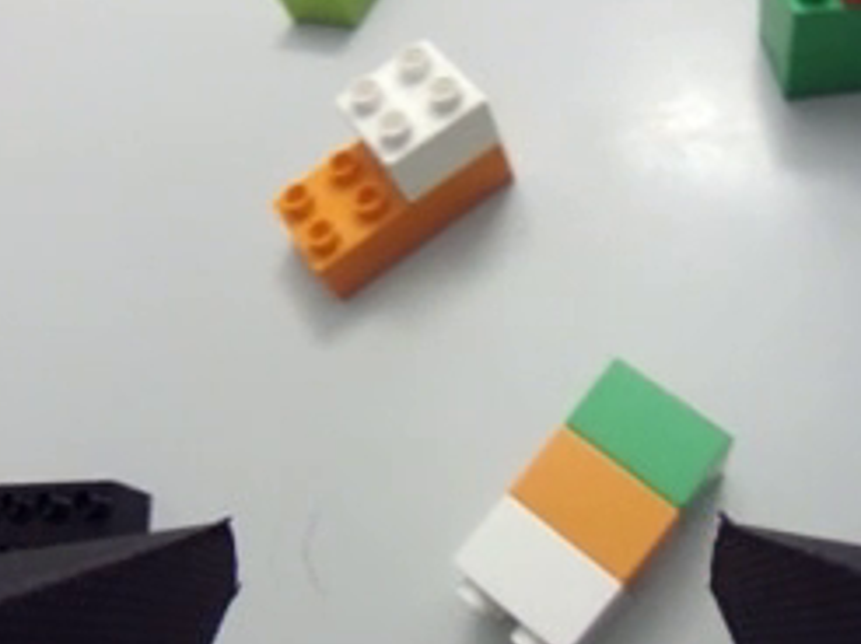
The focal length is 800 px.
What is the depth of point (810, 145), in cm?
21.2
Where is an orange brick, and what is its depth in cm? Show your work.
Location: (579, 488)
Endpoints: (536, 457), (651, 548)
Size in pixels = sqrt((651 - 536)^2 + (548 - 457)^2) = 147 px
Actual size ≈ 3.1 cm
Depth = focal length * actual size / size in pixels = 800 * 3.1 / 147 = 16.9 cm
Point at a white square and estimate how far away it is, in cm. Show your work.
Location: (421, 117)
Endpoints: (373, 150), (468, 84)
Size in pixels = sqrt((468 - 373)^2 + (150 - 84)^2) = 116 px
Actual size ≈ 3.0 cm
Depth = focal length * actual size / size in pixels = 800 * 3.0 / 116 = 20.7 cm
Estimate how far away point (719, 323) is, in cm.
19.9
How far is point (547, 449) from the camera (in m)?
0.17
